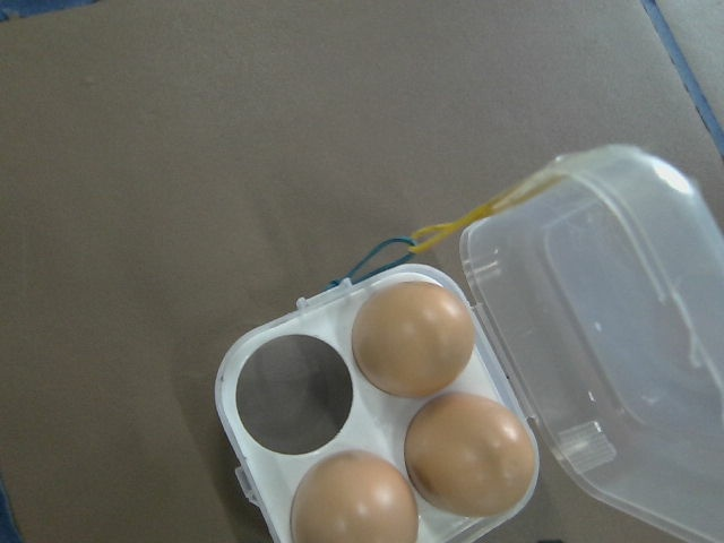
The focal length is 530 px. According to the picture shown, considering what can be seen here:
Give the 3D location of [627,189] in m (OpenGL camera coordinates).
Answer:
(0.061, 0.020, -0.121)

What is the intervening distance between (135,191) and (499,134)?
0.180m

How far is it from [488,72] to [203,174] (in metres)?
0.159

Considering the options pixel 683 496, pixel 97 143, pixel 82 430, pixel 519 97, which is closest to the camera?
pixel 683 496

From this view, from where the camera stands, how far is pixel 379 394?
0.659 feet

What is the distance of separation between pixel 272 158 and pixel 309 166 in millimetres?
17

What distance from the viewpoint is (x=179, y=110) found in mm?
236

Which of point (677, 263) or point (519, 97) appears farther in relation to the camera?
point (519, 97)

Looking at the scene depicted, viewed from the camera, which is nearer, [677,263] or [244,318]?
[677,263]

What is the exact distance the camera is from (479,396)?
7.90 inches

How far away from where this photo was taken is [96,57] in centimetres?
23.2

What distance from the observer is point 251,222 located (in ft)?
0.766

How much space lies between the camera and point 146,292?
0.712 feet

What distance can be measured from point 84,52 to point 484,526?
0.257 meters

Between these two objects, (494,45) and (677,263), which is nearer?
(677,263)

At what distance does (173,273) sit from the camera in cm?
22.1

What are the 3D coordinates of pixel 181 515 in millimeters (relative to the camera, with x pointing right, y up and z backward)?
(-70, -93, -203)

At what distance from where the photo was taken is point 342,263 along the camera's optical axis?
23.9 centimetres

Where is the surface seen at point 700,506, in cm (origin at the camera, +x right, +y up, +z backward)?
(10.3, -7.1, -16.0)

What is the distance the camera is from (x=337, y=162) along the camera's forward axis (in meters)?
0.249

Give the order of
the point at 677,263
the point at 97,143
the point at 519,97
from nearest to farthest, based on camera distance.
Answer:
1. the point at 677,263
2. the point at 97,143
3. the point at 519,97

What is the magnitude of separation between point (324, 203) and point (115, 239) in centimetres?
9.0

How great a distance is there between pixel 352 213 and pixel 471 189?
0.208 feet
